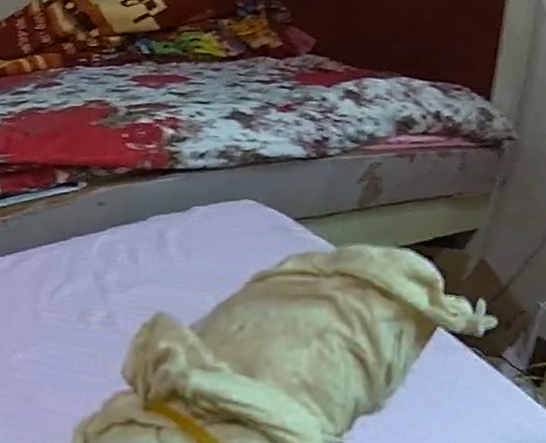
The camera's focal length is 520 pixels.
Operator: What's the z-distance of point (x=136, y=273) from the camera? In cm, please.
Robot: 46.7 cm
Operator: How far away does point (x=538, y=363) sit from the point where this was shot? In cm, please.
Robot: 105.2 cm
Operator: Pick the farther one: point (x=140, y=82) or point (x=517, y=268).
Robot: point (x=517, y=268)
Operator: At what distance from the camera does point (x=398, y=126) appear? In cm, please.
Robot: 89.6 cm
